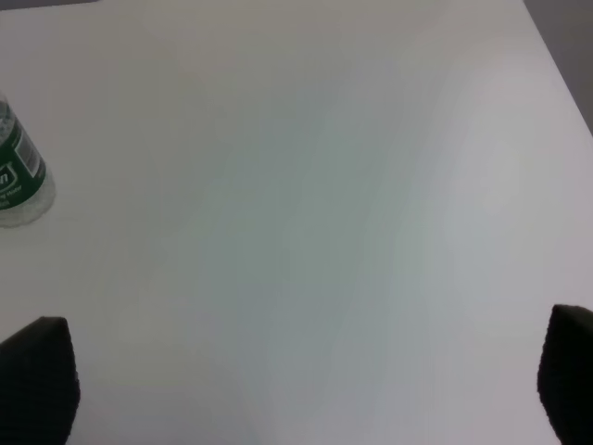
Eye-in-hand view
Is the bottle leftward or rightward of the gripper? Left.
Along the approach vector, what's the offset from the TCP to the bottle? Roughly 28.4 cm.
